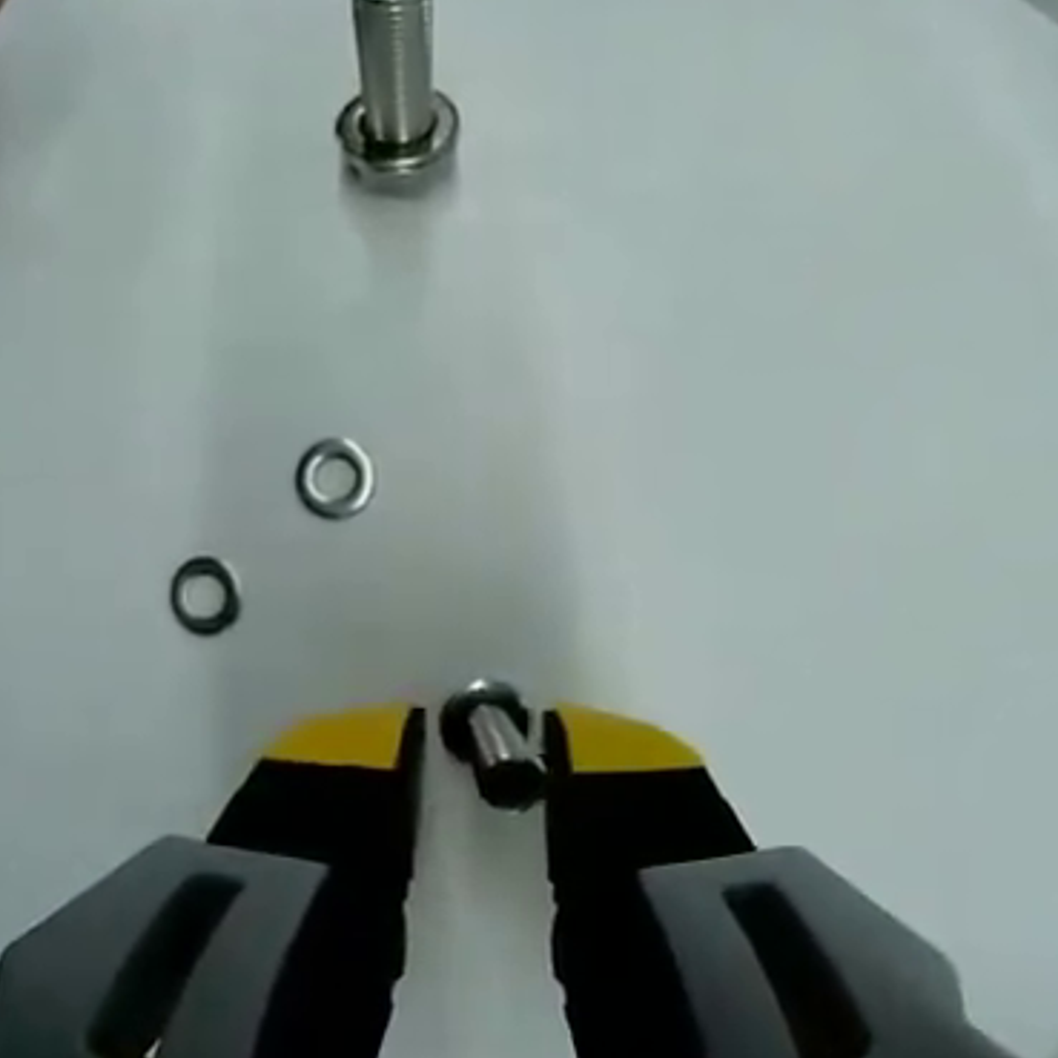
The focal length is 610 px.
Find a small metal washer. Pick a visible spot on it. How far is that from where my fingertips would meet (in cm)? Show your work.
Where the fingertips would meet: pixel (475, 726), depth: about 12.5 cm
Small metal washer: pixel (336, 448), depth: about 14.7 cm
Ahead = object depth - fingertip depth = 14.7 - 12.5 = 2.2 cm
Right of the fingertips: about -3.3 cm
Down from the fingertips: about -6.2 cm
Straight-line distance = sqrt(ahead^2 + right^2 + down^2) = sqrt(2.2^2 + (-3.3)^2 + (-6.2)^2) = 7.4 cm
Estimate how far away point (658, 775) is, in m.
0.078
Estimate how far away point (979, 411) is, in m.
0.156
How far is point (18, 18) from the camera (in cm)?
21.7
